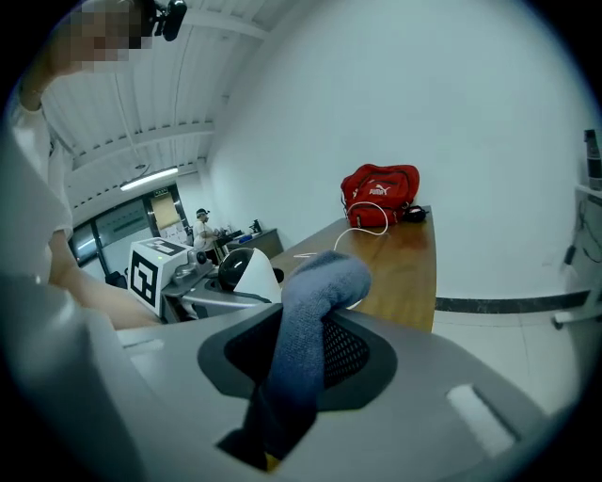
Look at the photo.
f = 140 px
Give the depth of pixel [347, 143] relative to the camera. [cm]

77.9 cm

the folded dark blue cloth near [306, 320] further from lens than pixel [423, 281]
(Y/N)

N

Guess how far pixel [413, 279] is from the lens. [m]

0.231 m

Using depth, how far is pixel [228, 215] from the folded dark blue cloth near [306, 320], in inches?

120.6 in

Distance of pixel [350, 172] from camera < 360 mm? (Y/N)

N

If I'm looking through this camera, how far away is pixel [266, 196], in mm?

1592 mm

